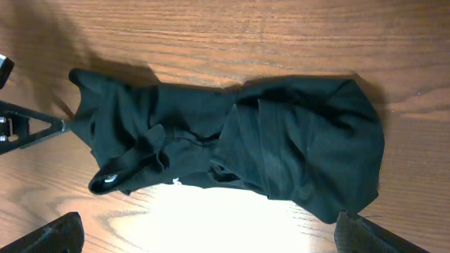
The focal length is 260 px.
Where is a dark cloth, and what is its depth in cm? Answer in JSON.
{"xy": [280, 139], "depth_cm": 28.8}
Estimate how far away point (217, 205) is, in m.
0.38
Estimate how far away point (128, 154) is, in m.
0.33
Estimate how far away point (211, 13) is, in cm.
33.9
